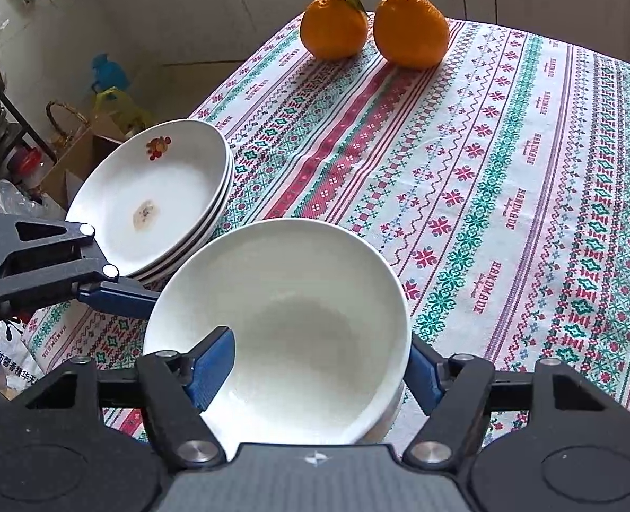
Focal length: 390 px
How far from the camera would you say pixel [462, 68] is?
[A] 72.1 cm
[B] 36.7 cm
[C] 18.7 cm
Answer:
B
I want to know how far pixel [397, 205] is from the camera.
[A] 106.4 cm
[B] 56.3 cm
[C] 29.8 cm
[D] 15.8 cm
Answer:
C
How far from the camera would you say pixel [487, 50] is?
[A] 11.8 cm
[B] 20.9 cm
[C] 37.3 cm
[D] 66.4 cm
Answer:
C
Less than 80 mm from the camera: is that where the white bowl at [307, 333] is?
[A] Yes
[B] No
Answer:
B
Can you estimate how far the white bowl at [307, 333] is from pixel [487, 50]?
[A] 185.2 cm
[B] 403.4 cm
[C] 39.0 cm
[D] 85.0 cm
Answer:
C
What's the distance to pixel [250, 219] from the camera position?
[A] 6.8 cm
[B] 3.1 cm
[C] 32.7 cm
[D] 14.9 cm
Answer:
C
